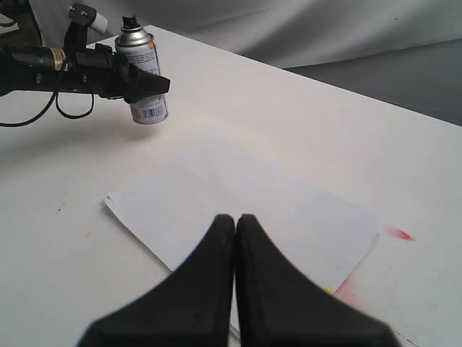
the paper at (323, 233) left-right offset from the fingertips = right 11.7 cm
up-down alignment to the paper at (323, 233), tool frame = down 16.7 cm
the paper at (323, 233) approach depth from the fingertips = 28.0 cm
